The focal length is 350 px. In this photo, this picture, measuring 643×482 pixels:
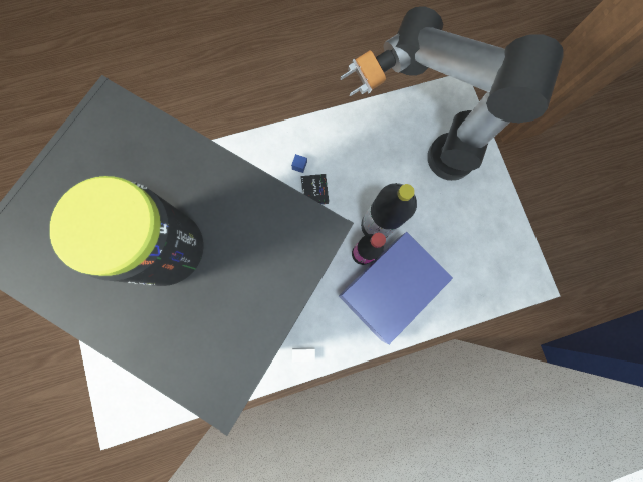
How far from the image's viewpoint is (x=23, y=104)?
199.5 cm

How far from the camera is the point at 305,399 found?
5.287 feet

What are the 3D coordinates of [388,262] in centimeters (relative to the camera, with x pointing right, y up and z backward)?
(16.5, -5.3, -87.5)

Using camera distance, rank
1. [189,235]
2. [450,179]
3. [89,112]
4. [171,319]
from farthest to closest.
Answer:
[450,179] > [89,112] > [171,319] > [189,235]

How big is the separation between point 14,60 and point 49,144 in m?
2.417

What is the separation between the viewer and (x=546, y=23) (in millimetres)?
2213

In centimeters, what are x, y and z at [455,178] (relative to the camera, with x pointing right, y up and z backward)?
(37.9, 17.8, -100.0)

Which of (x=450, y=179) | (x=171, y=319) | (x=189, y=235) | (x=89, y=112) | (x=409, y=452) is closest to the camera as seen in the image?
(x=189, y=235)

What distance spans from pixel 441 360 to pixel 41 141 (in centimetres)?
237.6

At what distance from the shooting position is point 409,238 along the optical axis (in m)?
0.887

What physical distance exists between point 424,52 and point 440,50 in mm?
50

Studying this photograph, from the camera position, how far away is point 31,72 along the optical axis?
79.91 inches

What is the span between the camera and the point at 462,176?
993mm

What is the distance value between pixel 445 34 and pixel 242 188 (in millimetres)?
684

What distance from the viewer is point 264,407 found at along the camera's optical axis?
169.9 cm

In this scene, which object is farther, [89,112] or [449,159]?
[449,159]

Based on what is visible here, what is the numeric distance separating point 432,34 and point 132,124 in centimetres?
71.6

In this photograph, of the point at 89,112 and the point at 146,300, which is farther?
the point at 89,112

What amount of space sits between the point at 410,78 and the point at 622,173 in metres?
1.350

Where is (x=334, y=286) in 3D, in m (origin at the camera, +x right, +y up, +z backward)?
(0.034, -0.124, -0.958)

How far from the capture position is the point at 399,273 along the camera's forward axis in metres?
0.871

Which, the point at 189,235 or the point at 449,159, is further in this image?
the point at 449,159

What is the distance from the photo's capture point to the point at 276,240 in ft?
1.201
